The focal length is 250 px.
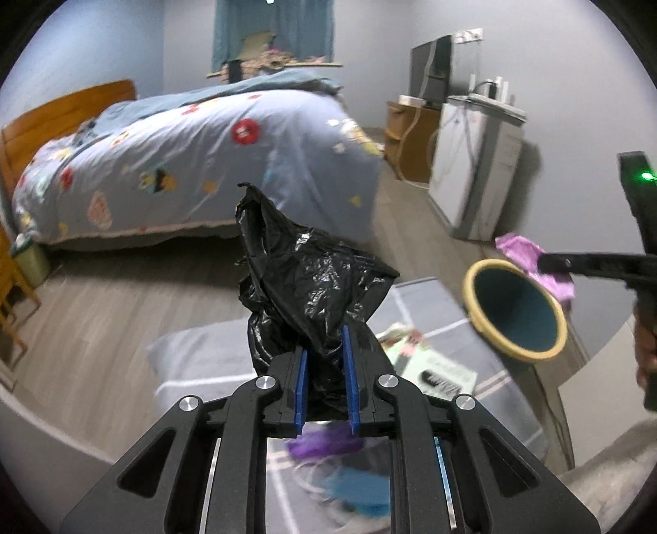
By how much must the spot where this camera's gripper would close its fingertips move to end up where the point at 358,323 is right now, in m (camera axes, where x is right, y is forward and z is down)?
(0.014, -0.015, -0.010)

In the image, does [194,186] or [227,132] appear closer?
[227,132]

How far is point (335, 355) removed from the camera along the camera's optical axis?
0.107m

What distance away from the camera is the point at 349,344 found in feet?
0.311

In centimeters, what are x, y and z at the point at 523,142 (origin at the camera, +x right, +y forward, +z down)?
(83.0, 73.3, -55.0)

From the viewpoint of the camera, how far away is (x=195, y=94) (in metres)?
0.701

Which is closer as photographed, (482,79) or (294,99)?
(294,99)

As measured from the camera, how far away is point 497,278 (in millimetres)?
484

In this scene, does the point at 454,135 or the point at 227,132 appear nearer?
the point at 227,132

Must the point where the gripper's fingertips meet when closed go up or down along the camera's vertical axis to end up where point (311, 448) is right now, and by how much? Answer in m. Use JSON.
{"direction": "down", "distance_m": 0.160}

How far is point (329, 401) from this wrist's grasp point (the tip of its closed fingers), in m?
0.034

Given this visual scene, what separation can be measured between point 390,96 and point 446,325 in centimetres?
303.9

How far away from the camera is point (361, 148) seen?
56.2 cm

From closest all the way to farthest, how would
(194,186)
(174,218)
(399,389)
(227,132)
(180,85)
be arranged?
(399,389) < (227,132) < (194,186) < (174,218) < (180,85)

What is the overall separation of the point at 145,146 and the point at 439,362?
2.926ft

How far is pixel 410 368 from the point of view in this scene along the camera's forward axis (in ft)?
0.963

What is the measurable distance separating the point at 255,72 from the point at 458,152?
102.52 inches

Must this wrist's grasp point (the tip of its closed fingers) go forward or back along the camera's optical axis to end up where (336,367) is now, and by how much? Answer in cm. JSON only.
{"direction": "back", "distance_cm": 2.4}

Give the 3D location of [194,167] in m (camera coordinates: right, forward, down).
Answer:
(-0.365, 0.578, -0.282)

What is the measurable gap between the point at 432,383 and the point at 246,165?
0.611 meters

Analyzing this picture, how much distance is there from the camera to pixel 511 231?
92.0 centimetres

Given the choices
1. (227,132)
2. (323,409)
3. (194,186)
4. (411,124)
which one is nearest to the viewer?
(323,409)

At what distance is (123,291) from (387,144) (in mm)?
1807

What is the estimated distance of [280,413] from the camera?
6.5cm

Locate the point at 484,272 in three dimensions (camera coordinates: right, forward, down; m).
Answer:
(0.335, 0.471, 0.003)

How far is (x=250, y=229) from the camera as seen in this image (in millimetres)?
122

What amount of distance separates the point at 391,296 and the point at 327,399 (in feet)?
1.119
